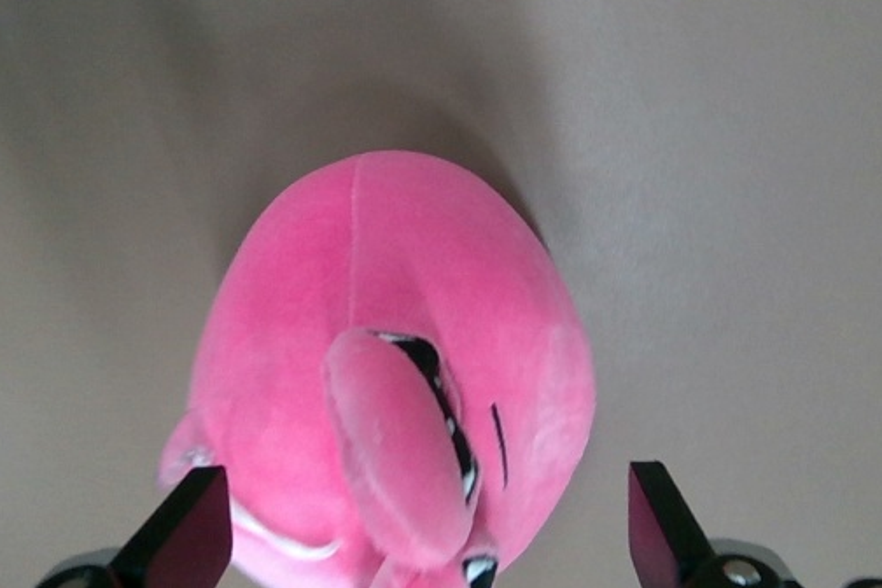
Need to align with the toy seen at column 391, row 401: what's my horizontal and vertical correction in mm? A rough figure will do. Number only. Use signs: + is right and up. [-10, 18]
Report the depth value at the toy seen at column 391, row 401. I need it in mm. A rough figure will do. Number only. 164
